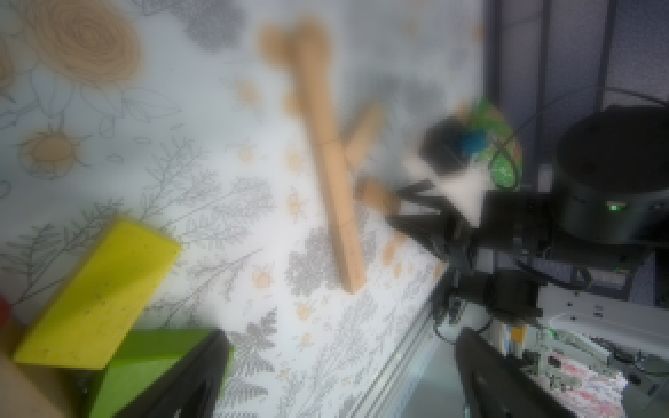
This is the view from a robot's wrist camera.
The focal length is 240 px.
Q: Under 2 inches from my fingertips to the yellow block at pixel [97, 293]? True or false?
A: false
